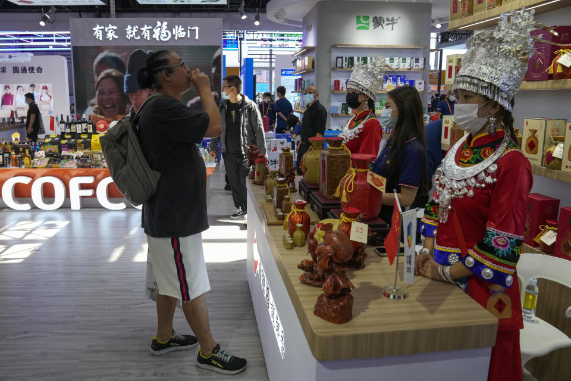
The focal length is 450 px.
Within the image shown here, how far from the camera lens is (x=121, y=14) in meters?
16.6

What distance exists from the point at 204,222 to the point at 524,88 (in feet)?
6.39

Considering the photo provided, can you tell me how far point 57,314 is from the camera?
3170 millimetres

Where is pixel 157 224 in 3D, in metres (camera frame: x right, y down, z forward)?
(-0.62, 0.16, 2.18)

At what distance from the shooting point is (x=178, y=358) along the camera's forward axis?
2650mm

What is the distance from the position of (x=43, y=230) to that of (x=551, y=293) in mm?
4997

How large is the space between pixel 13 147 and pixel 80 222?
5.51 ft

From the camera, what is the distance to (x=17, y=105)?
14.8 metres

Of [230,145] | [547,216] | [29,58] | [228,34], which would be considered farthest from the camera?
[228,34]

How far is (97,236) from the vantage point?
16.1ft

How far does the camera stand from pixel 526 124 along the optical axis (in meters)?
2.59

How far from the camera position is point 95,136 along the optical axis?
6457 mm

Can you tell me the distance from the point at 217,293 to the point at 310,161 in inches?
60.4

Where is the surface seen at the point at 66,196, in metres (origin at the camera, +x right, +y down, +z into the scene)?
(-2.98, 0.08, 6.14)

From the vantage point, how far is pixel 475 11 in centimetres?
301

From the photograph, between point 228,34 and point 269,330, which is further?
point 228,34

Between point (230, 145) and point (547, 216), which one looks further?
point (230, 145)

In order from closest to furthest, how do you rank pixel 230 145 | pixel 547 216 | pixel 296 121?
pixel 547 216 → pixel 230 145 → pixel 296 121

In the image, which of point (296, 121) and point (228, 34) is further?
point (228, 34)

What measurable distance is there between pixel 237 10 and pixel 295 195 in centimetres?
1621

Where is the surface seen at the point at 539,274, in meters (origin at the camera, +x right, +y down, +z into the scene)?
(1.20, 0.39, 2.14)

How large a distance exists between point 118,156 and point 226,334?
142 centimetres

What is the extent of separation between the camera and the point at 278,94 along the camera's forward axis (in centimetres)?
1020
